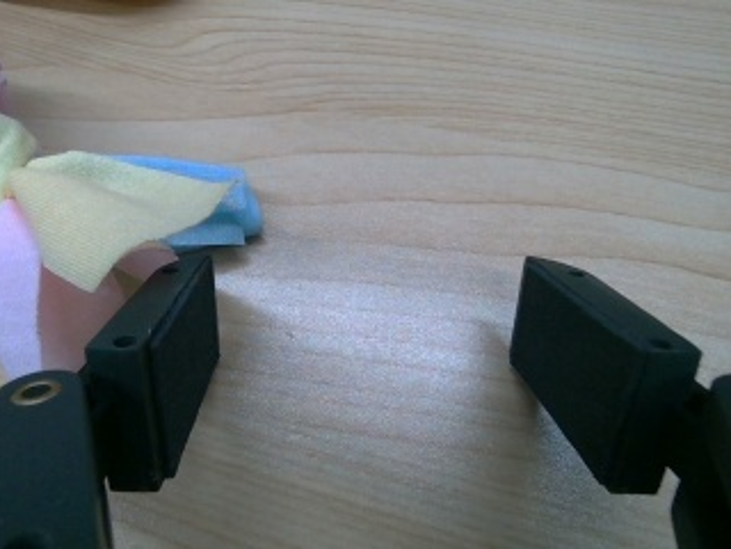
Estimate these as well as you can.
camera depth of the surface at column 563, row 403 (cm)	8
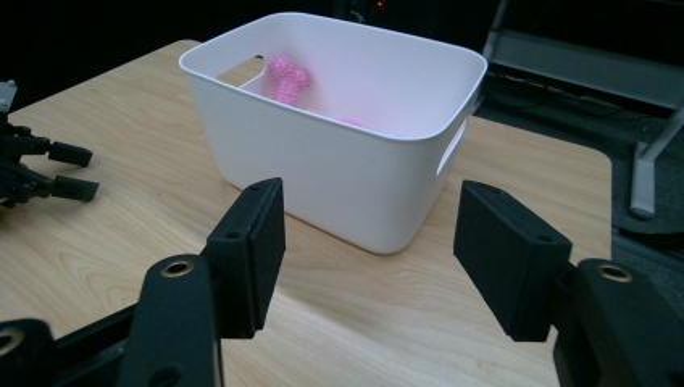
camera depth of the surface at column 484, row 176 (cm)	43
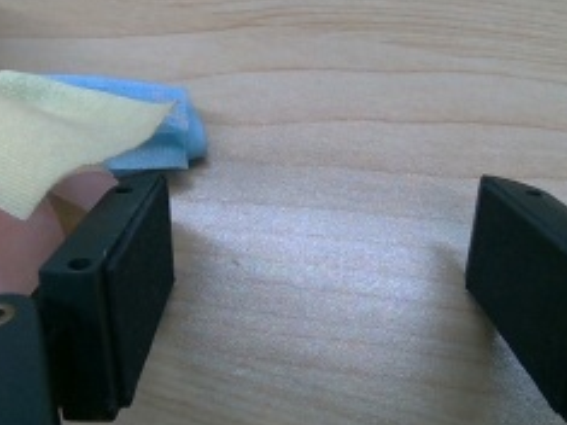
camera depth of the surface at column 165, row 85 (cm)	12
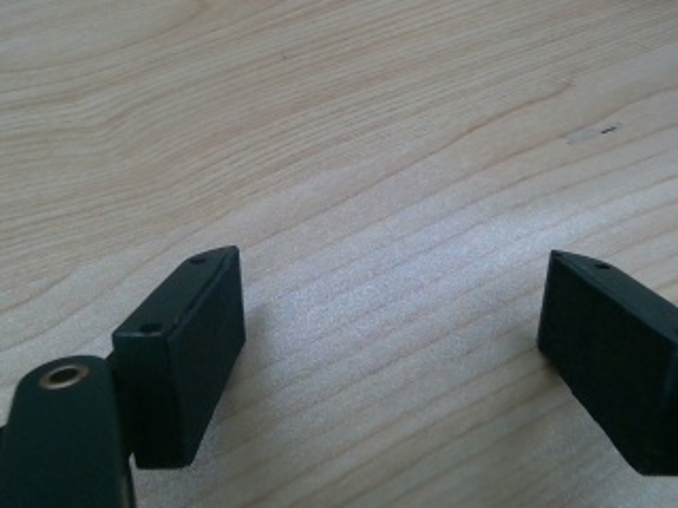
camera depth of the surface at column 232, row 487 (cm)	9
